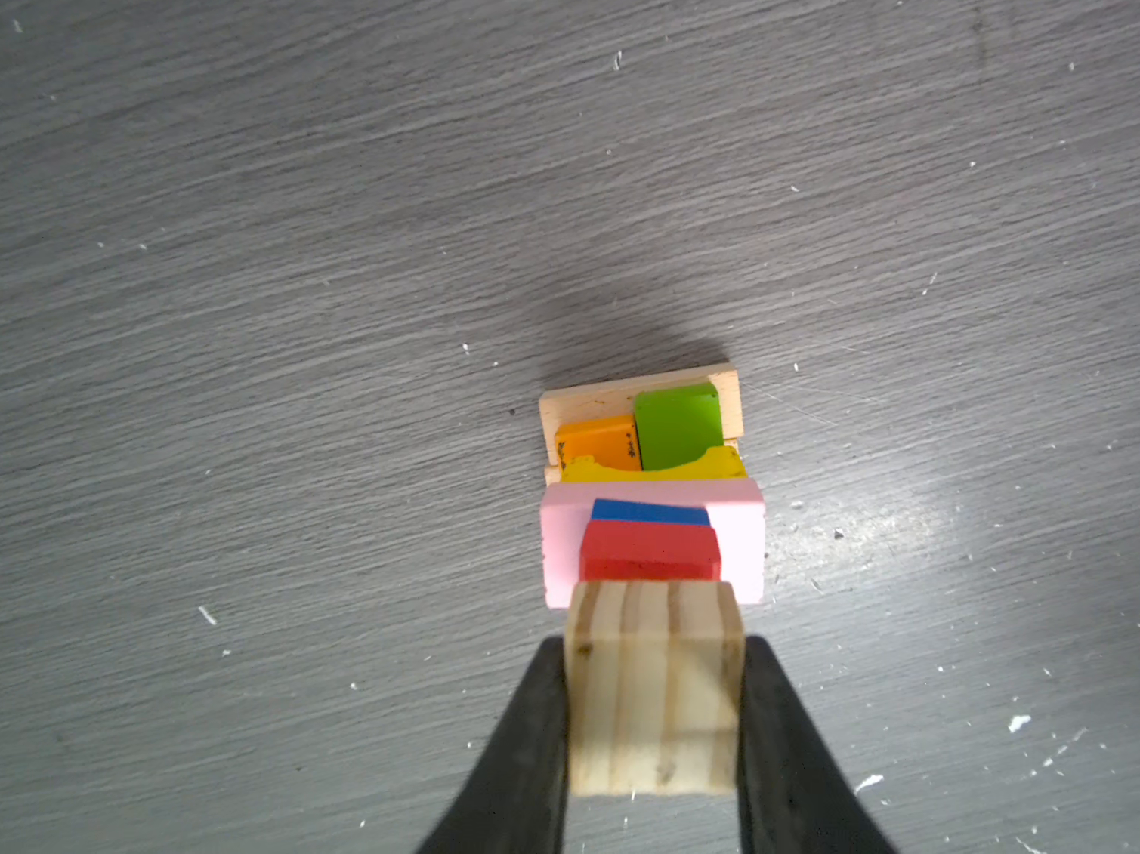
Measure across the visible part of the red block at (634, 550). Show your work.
Physical size ≈ 3.0 cm
Edges: (581, 550), (719, 550)
Size in pixels = 719 - 581 = 138 px
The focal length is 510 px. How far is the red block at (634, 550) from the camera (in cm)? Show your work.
Distance = focal length × physical size / size in pixels = 510 × 3.0 / 138 = 11.1 cm
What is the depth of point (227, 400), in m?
0.20
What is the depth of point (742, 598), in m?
0.14
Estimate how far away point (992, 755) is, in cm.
23.9
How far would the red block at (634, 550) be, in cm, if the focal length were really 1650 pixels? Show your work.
Distance = focal length × physical size / size in pixels = 1650 × 3.0 / 138 = 35.9 cm
